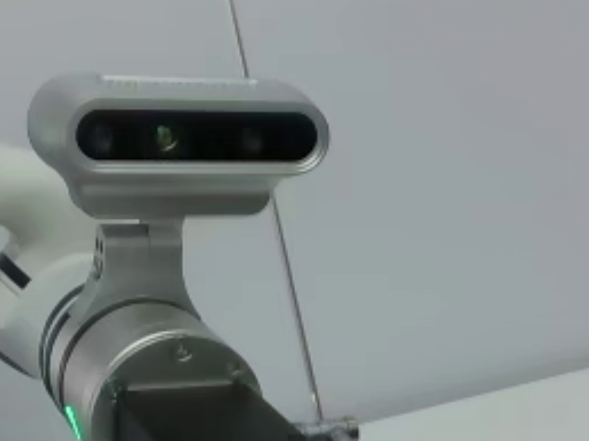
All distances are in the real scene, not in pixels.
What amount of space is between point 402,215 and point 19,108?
9.39 inches

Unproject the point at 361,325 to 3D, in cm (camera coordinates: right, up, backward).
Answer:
(4.2, -6.5, -85.3)

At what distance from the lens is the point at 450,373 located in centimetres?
86.8

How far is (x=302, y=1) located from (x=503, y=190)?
0.170m

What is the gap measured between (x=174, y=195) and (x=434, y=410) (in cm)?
38.8

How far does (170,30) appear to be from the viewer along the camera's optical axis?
813mm

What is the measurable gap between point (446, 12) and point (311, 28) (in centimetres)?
8.2

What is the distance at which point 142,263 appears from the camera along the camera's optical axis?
52.9 centimetres

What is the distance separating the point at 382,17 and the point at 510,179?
0.127 metres

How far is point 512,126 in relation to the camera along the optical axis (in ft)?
2.807

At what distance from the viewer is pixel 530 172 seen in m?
0.861

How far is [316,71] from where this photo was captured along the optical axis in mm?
829

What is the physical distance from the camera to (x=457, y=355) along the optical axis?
86.7 centimetres

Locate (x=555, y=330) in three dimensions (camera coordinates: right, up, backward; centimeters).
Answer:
(16.5, -7.0, -87.6)

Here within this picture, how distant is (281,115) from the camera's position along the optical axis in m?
0.489

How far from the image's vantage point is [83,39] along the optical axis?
806 millimetres

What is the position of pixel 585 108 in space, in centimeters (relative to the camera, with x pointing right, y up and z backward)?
(17.8, 6.8, -86.3)

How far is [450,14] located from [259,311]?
21.2cm
